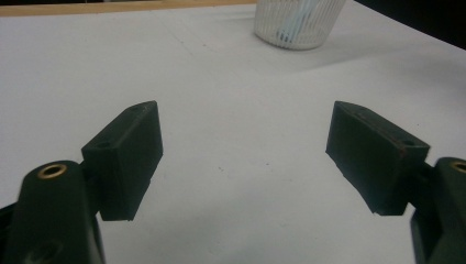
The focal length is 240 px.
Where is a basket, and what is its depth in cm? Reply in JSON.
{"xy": [299, 24], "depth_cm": 32.9}
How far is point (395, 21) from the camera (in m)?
0.567
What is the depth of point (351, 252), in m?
0.157
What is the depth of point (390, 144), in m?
0.075
